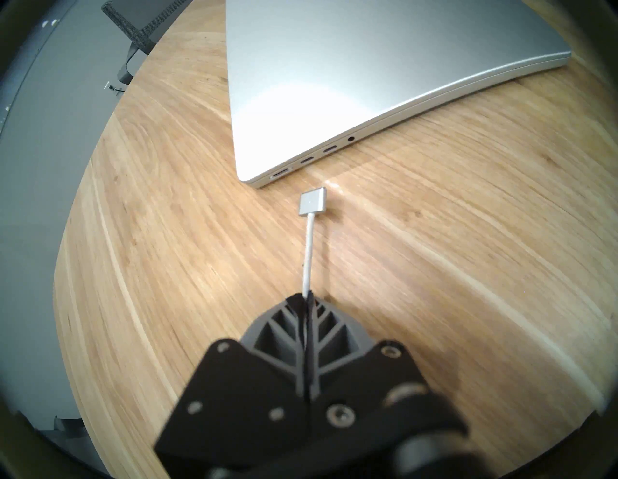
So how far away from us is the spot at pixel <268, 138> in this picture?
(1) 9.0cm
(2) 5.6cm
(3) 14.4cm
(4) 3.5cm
(3) 14.4cm
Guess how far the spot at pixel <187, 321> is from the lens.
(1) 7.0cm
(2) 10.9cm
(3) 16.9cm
(3) 16.9cm
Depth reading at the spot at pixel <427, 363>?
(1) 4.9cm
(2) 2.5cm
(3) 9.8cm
(3) 9.8cm
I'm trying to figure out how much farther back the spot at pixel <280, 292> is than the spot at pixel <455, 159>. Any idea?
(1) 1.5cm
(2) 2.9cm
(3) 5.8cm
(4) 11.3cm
(2) 2.9cm
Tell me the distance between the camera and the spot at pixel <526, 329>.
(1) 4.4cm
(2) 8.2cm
(2) 8.2cm
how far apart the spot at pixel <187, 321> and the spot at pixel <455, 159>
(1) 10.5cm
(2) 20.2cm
(2) 20.2cm
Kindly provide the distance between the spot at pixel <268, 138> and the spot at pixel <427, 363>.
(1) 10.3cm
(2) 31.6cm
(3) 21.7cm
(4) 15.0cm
(4) 15.0cm
